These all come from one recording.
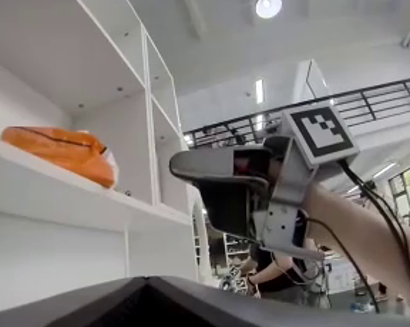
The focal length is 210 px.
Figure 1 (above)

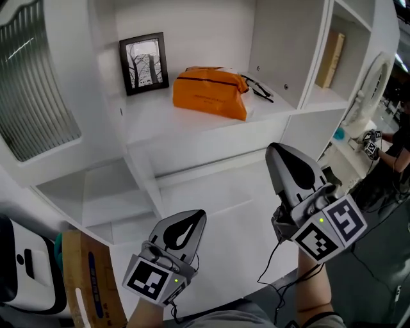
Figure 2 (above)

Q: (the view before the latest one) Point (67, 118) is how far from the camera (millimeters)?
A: 513 mm
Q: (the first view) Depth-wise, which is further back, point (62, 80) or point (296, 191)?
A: point (62, 80)
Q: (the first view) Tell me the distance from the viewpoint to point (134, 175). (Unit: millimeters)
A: 430 mm
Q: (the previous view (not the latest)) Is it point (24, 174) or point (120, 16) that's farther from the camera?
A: point (120, 16)
